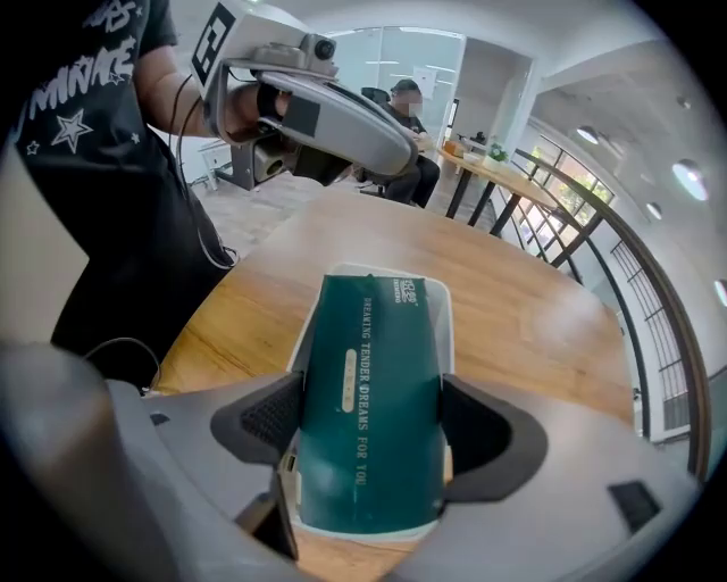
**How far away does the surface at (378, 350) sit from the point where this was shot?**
9cm, roughly.

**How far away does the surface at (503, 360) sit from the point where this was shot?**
19cm, roughly.

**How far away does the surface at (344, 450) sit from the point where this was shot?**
6cm, roughly.

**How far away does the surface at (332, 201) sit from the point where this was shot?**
37cm, roughly.

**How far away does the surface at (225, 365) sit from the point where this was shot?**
17cm, roughly.

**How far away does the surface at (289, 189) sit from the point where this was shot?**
179cm, roughly.

